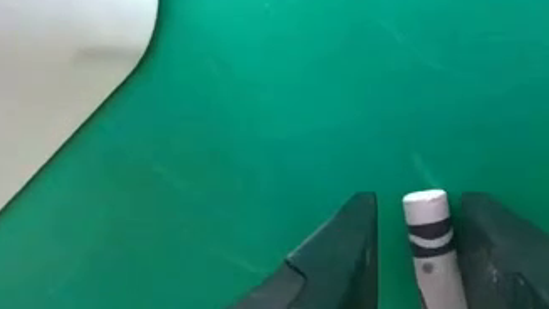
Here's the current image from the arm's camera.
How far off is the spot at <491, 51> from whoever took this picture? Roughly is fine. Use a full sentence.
The range from the camera to the spot at <491, 51> is 0.10 m.
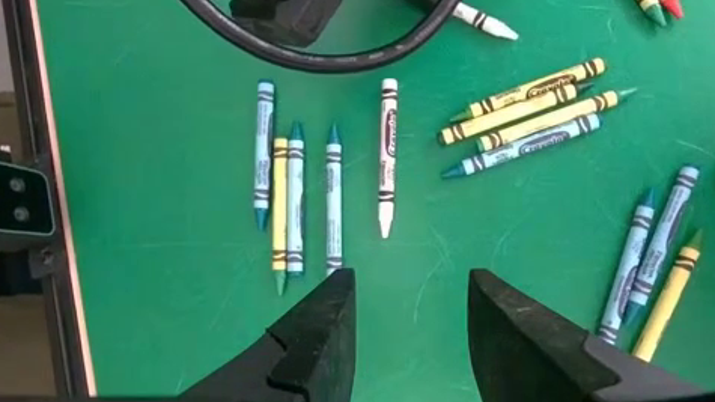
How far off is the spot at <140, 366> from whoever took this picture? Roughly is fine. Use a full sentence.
The range from the camera to the spot at <140, 366> is 0.29 m.
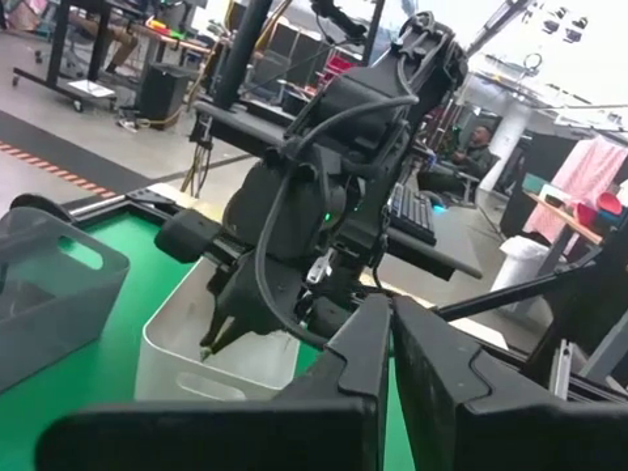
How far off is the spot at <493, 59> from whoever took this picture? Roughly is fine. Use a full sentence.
The range from the camera to the spot at <493, 59> is 4.10 m.
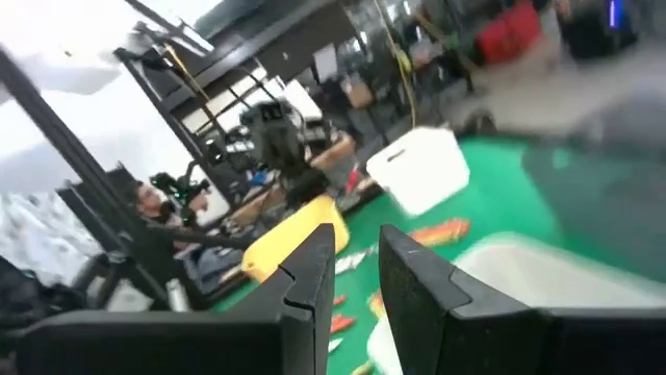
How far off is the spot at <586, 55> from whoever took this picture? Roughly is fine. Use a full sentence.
The range from the camera to the spot at <586, 55> is 2.91 m.
